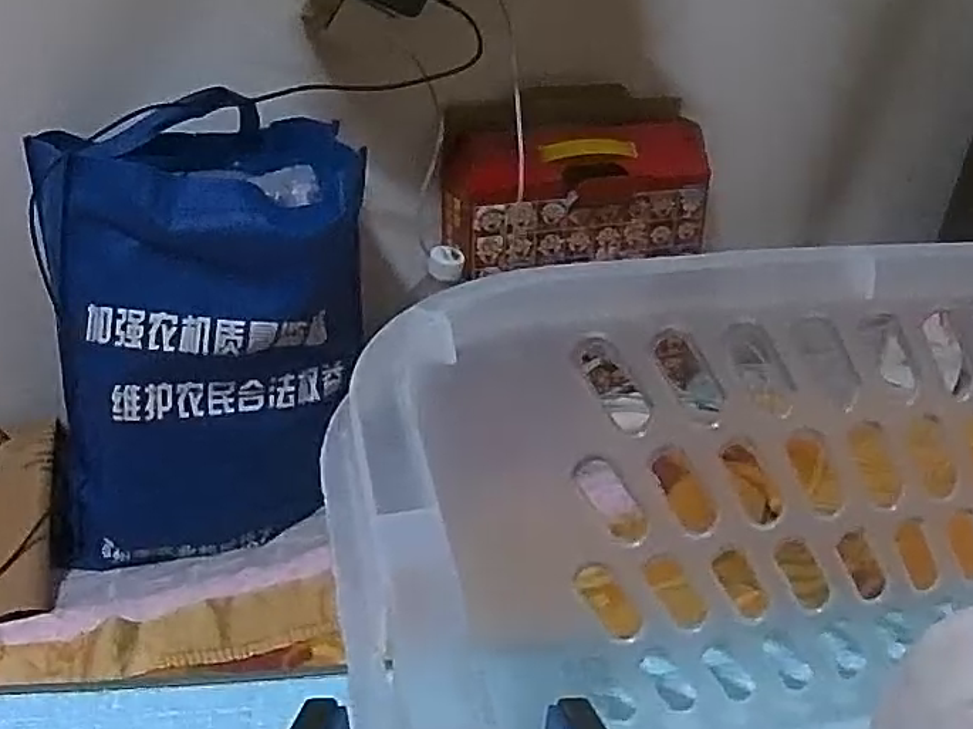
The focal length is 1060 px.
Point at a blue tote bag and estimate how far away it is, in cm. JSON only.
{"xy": [199, 260], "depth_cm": 76.3}
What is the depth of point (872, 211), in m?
1.168
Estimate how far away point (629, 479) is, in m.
0.218
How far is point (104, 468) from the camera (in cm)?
82.1
